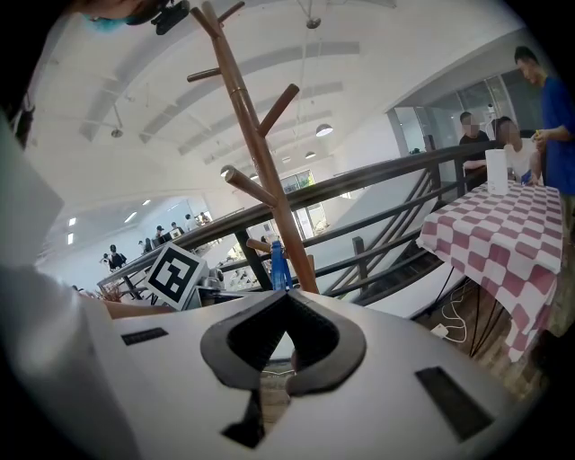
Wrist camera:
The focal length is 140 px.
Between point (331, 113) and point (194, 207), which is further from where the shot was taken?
My answer is point (194, 207).

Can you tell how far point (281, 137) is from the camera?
489 cm from the camera.

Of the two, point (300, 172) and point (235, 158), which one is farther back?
Point (300, 172), by depth.

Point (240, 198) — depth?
The camera is 598 cm from point (240, 198).

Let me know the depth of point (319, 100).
322 cm or so.

